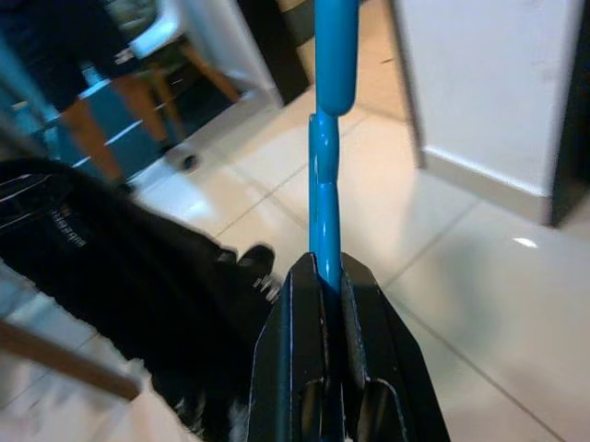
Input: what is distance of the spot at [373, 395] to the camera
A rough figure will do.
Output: 6 cm
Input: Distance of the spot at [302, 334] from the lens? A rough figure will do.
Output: 7 cm
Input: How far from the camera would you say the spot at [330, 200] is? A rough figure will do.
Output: 10 cm
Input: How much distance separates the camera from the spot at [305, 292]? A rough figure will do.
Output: 8 cm
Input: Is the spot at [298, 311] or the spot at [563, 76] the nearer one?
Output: the spot at [298, 311]
